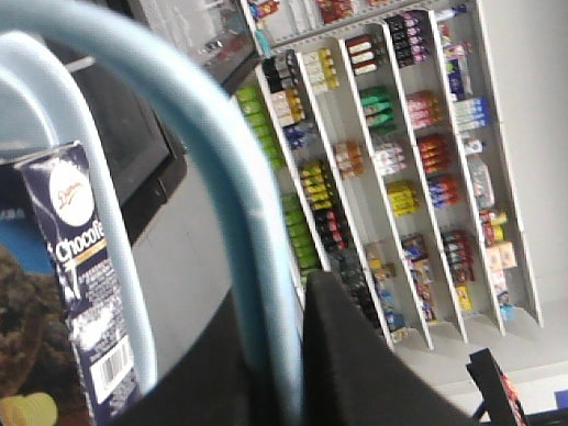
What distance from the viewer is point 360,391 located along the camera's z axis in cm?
7.9

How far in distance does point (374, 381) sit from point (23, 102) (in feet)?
0.762

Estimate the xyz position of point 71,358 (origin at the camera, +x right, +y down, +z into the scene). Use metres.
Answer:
(-0.087, 0.059, 0.229)

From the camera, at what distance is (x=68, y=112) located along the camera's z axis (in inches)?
10.29

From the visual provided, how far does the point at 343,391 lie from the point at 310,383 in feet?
0.041

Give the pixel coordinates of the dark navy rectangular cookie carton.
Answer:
(24,295)

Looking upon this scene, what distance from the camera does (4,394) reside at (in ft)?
0.715

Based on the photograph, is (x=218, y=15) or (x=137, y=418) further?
(x=218, y=15)

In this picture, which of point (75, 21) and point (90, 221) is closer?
point (75, 21)

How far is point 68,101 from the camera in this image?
0.259m

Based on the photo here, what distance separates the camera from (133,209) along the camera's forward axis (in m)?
0.650

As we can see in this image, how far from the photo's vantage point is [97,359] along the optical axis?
0.244 meters

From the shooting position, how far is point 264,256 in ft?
0.286

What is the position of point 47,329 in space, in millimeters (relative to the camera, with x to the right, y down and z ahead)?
(-92, 45, 217)

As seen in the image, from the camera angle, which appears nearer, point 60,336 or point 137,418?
point 137,418

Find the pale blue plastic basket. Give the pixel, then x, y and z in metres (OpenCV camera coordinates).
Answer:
[171,81], at (-0.017, -0.020, 0.081)

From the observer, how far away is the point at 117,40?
0.082 m

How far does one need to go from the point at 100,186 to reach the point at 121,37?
0.200 m

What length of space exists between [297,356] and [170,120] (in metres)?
0.043
